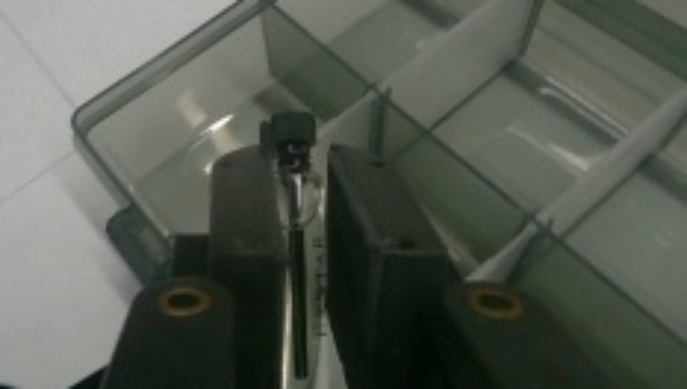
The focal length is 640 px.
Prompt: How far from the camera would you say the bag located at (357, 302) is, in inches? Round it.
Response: I can't tell, because I don't see any bag.

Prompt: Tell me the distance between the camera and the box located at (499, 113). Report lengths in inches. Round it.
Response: 8 in

